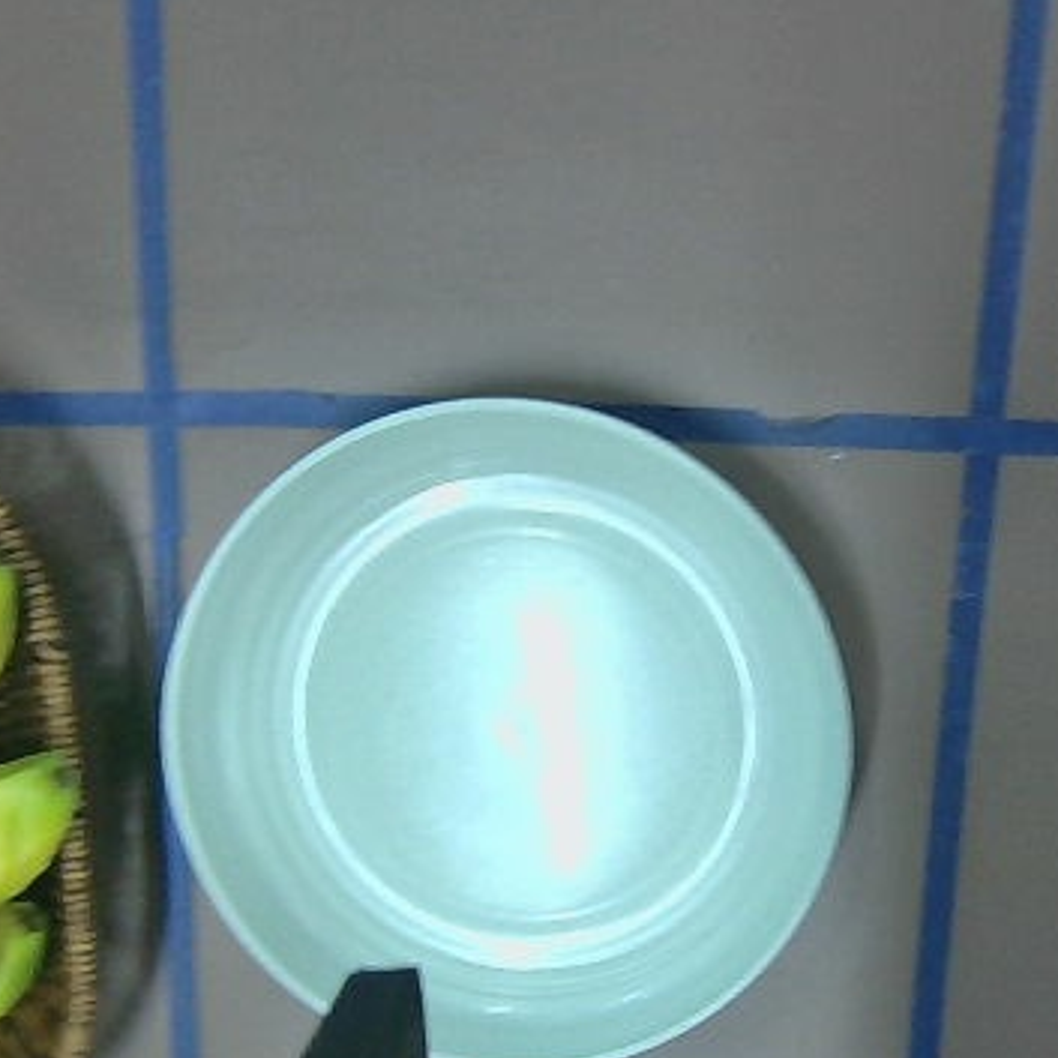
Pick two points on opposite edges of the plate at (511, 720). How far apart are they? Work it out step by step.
Actual size ≈ 19.5 cm
Opposite edges: (189, 598), (824, 864)
Size in the image = √((824 − 189)² + (864 − 598)²) = 688 px
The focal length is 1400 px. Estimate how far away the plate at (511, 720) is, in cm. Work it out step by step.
Distance = focal length × actual size / size in the image = 1400 × 19.5 / 688 = 39.7 cm
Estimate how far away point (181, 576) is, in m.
0.421
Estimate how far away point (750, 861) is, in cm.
41.2
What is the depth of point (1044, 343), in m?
0.384
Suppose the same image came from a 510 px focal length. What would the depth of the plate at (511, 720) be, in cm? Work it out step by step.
Distance = focal length × actual size / size in the image = 510 × 19.5 / 688 = 14.5 cm
